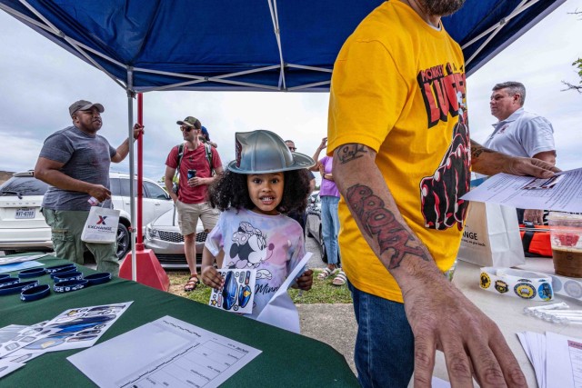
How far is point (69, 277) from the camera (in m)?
1.31
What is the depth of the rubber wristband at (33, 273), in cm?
141.1
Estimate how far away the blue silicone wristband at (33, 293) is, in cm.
110.8
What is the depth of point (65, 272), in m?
1.39
